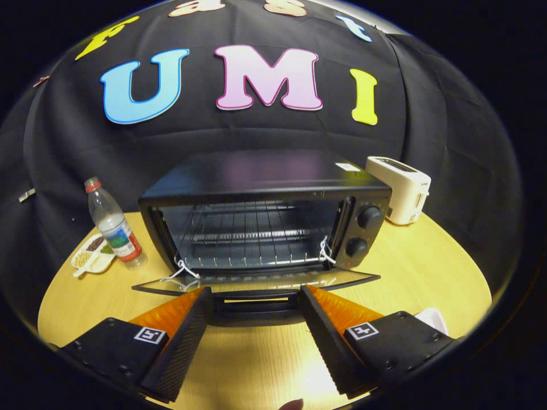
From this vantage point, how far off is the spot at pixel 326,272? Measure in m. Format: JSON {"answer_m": 0.294}
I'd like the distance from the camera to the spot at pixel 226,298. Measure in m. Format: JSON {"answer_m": 0.137}
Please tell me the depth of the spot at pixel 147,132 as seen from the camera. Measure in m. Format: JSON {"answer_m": 0.489}
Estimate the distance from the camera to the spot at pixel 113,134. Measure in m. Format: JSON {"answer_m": 0.431}
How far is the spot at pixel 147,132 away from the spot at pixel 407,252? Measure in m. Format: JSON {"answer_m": 0.895}
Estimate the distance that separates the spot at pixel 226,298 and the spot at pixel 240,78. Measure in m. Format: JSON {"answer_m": 0.672}
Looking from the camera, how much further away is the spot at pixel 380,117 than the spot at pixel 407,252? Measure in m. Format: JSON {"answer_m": 0.315}
